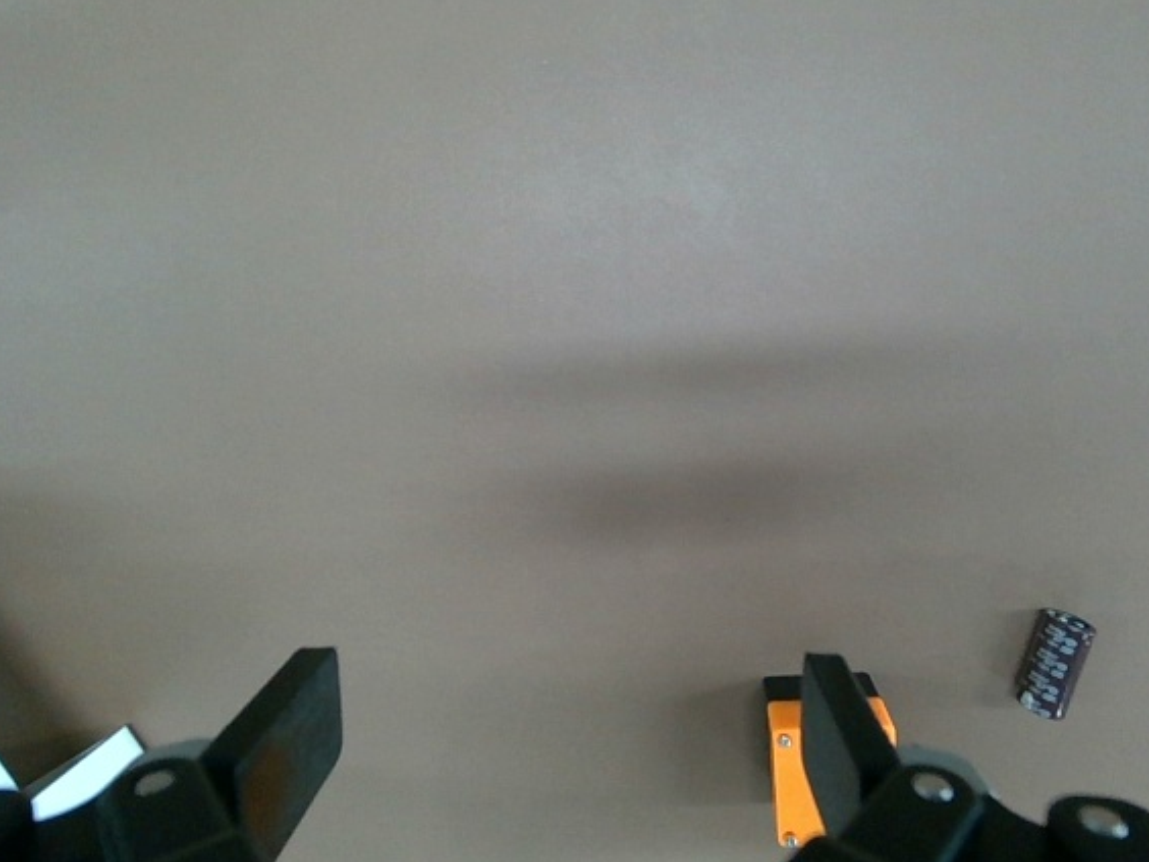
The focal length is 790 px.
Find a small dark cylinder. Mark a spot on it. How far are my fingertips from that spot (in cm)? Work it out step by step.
Where the fingertips would meet: at (578, 673), depth ≈ 16.4 cm
Small dark cylinder: at (1058, 661), depth ≈ 48.4 cm
Forward = object depth − fingertip depth = 48.4 − 16.4 = 32.0 cm
Right of the fingertips ≈ 27.6 cm
Down from the fingertips ≈ 11.1 cm
Distance = √(forward² + right² + down²) = √(32.0² + 27.6² + 11.1²) = 43.7 cm
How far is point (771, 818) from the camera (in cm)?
54.2
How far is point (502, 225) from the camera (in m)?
0.491
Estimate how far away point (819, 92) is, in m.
0.465
